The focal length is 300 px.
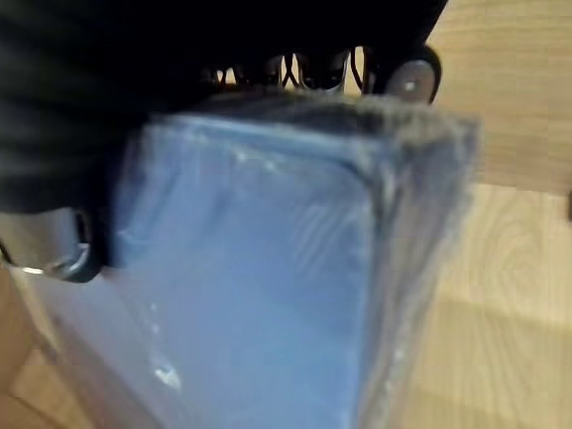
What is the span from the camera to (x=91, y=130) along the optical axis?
50 millimetres

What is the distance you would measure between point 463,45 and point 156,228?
237mm

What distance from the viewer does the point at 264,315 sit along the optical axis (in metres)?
0.061

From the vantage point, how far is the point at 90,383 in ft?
0.308

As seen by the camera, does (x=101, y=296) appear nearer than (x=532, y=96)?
Yes

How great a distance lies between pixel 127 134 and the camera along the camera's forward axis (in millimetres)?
56

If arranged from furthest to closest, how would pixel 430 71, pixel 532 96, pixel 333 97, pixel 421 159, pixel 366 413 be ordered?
pixel 532 96
pixel 366 413
pixel 430 71
pixel 333 97
pixel 421 159

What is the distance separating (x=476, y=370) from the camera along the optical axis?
0.834 ft

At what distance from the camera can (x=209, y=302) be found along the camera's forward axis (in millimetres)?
66

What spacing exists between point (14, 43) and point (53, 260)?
41 millimetres

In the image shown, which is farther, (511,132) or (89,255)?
(511,132)

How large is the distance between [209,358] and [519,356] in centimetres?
30.1

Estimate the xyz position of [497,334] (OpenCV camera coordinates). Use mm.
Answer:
(191, 108, 265)

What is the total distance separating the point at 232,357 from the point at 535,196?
36.7 cm

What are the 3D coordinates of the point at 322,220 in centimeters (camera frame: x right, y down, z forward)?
(0.6, 0.1, 5.3)

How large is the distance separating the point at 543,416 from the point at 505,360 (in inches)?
1.83

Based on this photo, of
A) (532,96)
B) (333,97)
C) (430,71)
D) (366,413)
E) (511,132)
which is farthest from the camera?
(511,132)

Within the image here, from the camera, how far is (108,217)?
6.6cm

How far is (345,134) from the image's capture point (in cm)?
4.4

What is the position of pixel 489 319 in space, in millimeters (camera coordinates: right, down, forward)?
(188, 97, 272)

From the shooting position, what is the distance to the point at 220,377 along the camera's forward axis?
68 millimetres

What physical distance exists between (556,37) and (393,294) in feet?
0.683
